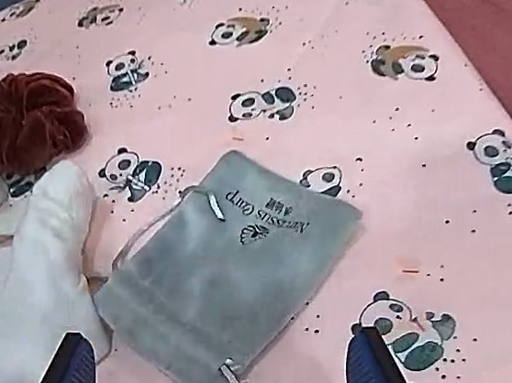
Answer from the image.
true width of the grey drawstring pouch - 9.3 cm
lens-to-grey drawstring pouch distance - 22.6 cm
